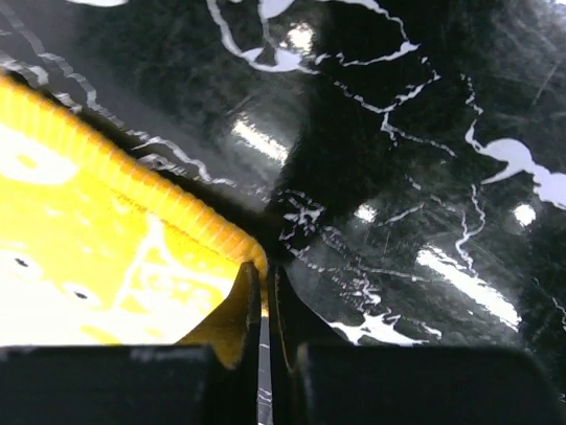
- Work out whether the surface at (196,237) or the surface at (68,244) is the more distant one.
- The surface at (68,244)
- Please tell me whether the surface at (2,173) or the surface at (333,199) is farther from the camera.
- The surface at (2,173)
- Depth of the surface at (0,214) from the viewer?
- Roughly 172 mm
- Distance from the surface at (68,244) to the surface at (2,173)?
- Roughly 40 mm
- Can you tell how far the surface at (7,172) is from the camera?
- Roughly 148 mm
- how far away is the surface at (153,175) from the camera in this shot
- Roughly 130 mm
